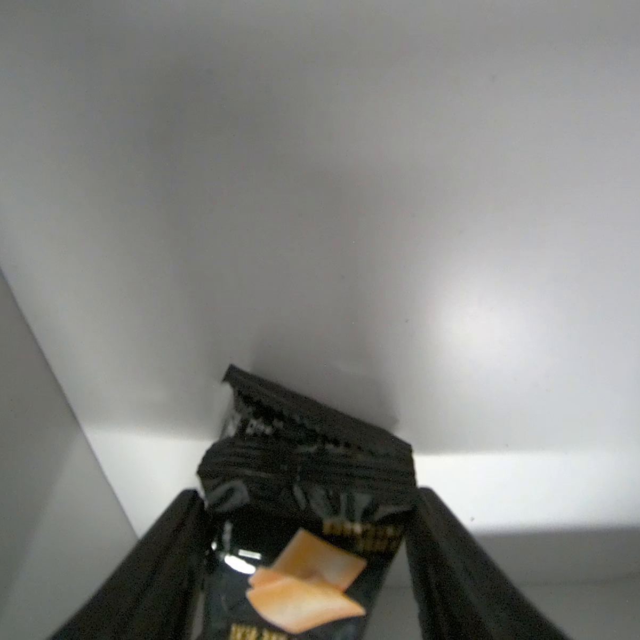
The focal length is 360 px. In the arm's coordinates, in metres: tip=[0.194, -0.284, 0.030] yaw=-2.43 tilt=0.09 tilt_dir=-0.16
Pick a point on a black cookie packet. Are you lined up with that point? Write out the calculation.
Black cookie packet: at (309, 460)
Where the gripper would land: (294, 513)
Error right in the image ≈ 0.004 m
Error up in the image ≈ 0.022 m
Image right, in the arm's axes = (cos(yaw), sin(yaw)) = (cos(-2.43), sin(-2.43)) = (-0.757, -0.653)
Image up, in the arm's axes = (-sin(yaw), cos(yaw)) = (0.653, -0.757)
Move = error right × image right + error up × image up = 0.004 × (-0.757, -0.653) + 0.022 × (0.653, -0.757) = (0.011, -0.019) m
New position = tip + move = (0.194, -0.284) + (0.011, -0.019) = (0.205, -0.303) m
Length of the move = √(0.011² + (-0.019)²) = 0.022 m
Lined up (within 0.02 m)? 0.022 ≥ 0.02, so no
